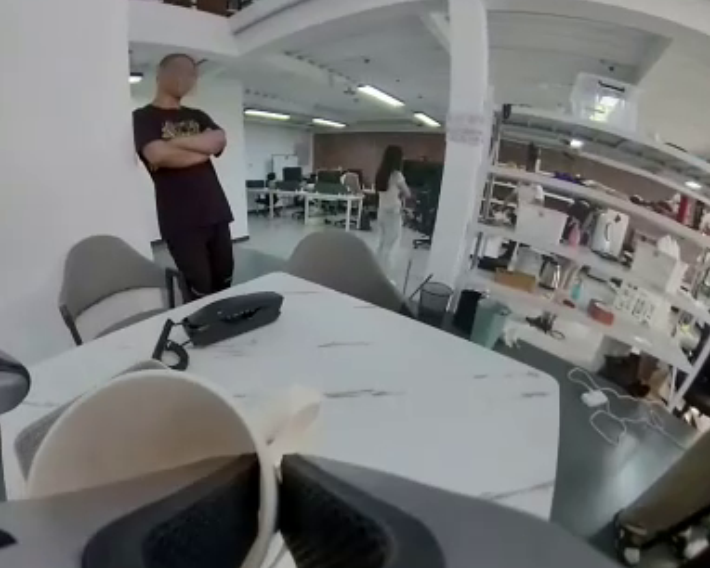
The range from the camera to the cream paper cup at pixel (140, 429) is 0.08m.
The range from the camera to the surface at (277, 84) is 4.44m.
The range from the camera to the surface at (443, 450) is 0.31m.
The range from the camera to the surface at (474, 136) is 1.86m.
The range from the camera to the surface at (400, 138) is 5.83m.
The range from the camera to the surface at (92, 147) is 0.78m.
